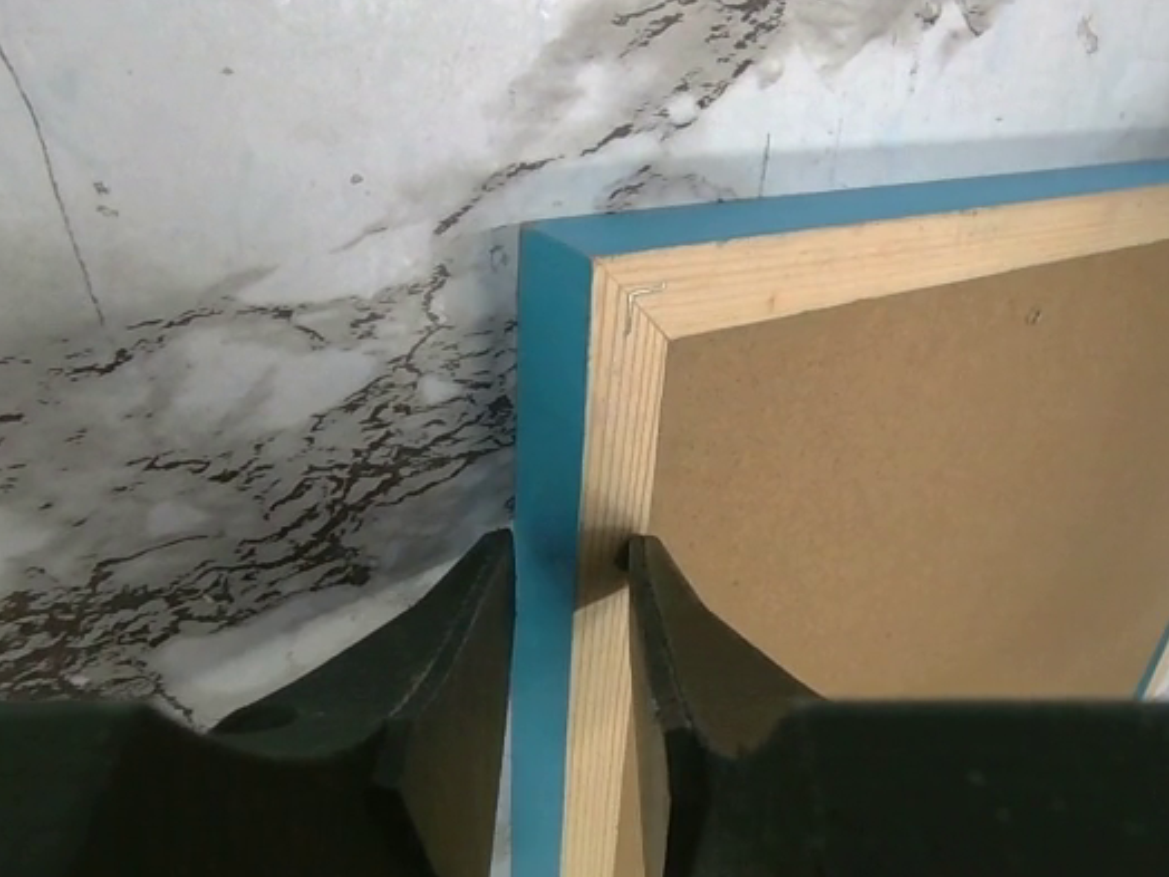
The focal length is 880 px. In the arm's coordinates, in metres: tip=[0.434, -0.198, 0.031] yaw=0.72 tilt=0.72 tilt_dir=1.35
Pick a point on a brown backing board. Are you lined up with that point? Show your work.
Brown backing board: at (955, 489)
Going straight down, the gripper lands at: (570, 554)
Offset right in the image ≈ 0.115 m
Offset up in the image ≈ -0.026 m (measured in the arm's xy plane; from this camera angle, the point appears above the landing spot)
Image right, in the arm's axes = (cos(yaw), sin(yaw)) = (cos(0.72), sin(0.72)) = (0.752, 0.659)
Image up, in the arm's axes = (-sin(yaw), cos(yaw)) = (-0.659, 0.752)
Move = offset right * image right + offset up * image up = 0.115 * (0.752, 0.659) + (-0.026) * (-0.659, 0.752) = (0.104, 0.056) m
Target = tip + move = (0.434, -0.198) + (0.104, 0.056) = (0.538, -0.142) m
Length of the move = sqrt(0.104^2 + 0.056^2) = 0.118 m
Lined up (within 0.02 m)? 0.118 >= 0.02, so no
